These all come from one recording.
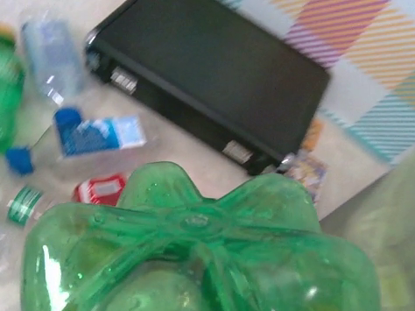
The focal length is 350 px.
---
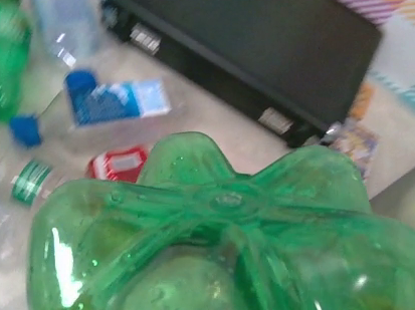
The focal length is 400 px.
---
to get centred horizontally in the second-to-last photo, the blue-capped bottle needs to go right.
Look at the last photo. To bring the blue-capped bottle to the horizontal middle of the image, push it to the right.
